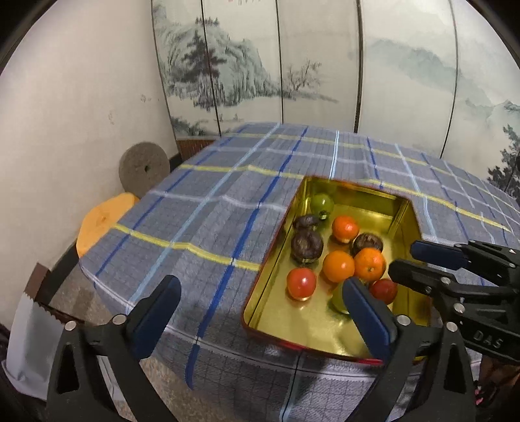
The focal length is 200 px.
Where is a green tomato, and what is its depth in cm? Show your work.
Location: (322, 204)
Edges: (312, 197), (331, 212)
Apparent size = √((331 - 312)² + (212 - 197)²) = 24 px
Actual size ≈ 3.5 cm
Distance from the camera = focal length · actual size / apparent size = 200 · 3.5 / 24 = 29.2 cm
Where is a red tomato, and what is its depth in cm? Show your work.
Location: (300, 279)
Edges: (301, 267), (301, 300)
Apparent size = 300 - 267 = 33 px
Actual size ≈ 3.4 cm
Distance from the camera = focal length · actual size / apparent size = 200 · 3.4 / 33 = 20.6 cm
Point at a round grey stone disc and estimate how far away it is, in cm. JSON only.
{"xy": [143, 164], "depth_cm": 132.5}
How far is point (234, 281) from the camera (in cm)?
22.7
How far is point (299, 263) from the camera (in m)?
0.239
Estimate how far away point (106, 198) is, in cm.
116.1
